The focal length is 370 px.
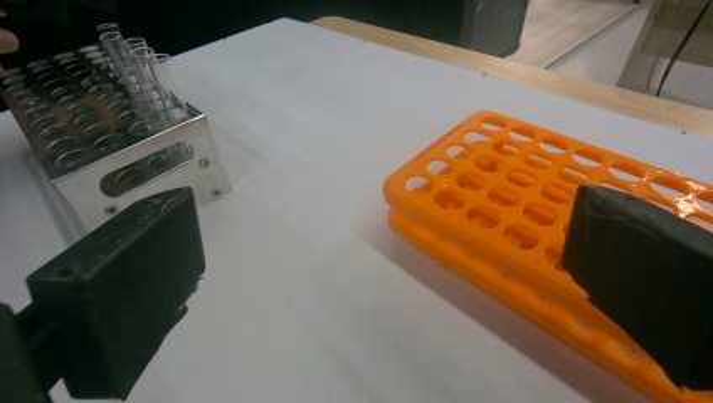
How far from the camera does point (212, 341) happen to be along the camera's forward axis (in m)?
0.21

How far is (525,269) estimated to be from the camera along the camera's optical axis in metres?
0.18

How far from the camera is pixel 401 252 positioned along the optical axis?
252 mm

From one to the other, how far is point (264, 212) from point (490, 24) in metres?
1.69

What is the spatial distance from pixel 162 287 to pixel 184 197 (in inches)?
0.75

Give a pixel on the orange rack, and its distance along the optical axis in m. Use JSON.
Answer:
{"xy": [507, 202], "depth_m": 0.216}

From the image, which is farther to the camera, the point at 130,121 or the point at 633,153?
the point at 633,153

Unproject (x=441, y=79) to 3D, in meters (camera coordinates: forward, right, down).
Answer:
(0.438, 0.102, -0.146)

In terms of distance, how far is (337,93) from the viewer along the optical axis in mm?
429

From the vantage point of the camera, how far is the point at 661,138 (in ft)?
1.06

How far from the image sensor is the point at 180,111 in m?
0.27

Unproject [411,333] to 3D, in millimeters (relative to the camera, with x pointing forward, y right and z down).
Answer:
(209, 31, 76)

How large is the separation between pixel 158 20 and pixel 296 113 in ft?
1.93

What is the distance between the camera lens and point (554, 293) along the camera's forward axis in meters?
0.17

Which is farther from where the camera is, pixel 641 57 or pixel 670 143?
pixel 641 57

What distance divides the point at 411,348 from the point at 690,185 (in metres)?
0.19

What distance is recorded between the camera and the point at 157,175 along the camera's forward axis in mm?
262

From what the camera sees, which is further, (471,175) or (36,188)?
(36,188)
